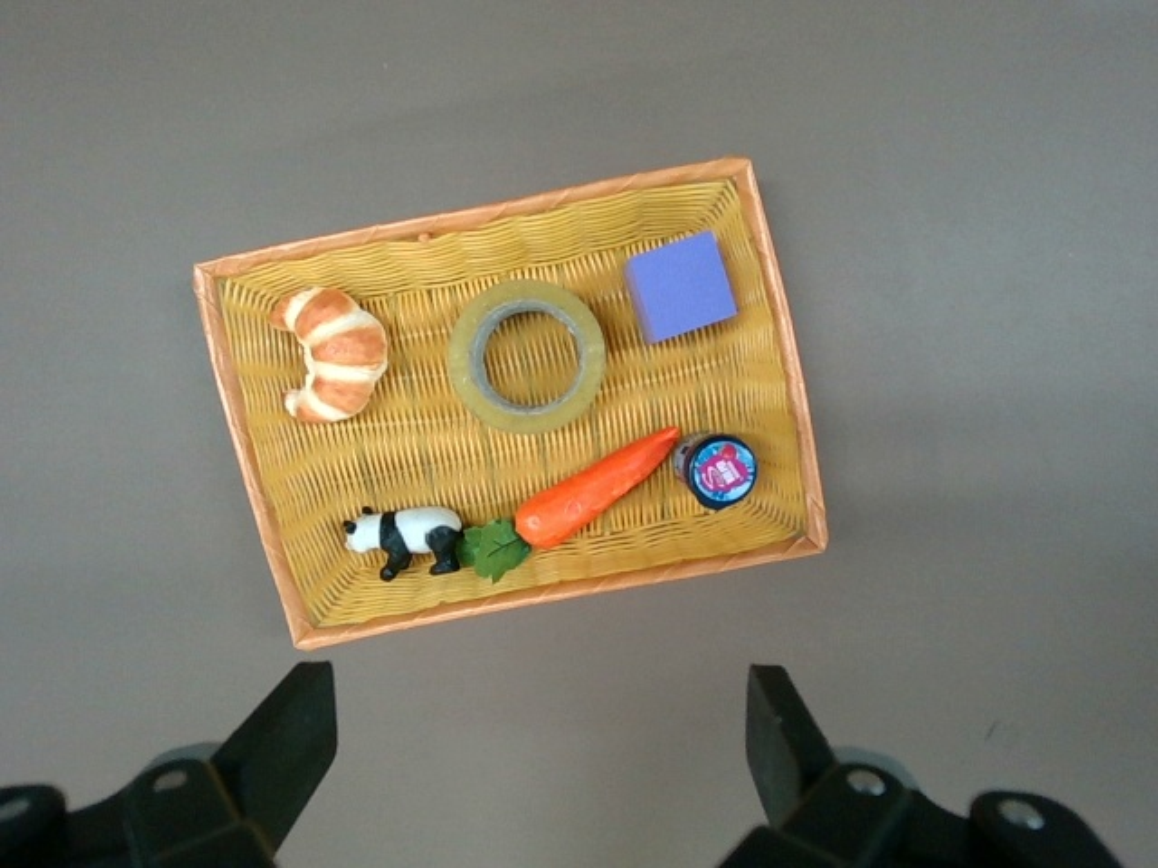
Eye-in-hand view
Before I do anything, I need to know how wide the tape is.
11.2 cm
